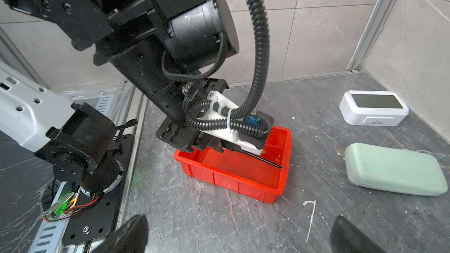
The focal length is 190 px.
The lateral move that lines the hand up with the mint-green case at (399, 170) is 29.3 cm right.
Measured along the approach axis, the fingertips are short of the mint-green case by 20.1 cm.
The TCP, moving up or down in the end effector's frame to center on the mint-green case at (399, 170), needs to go 15.3 cm down.
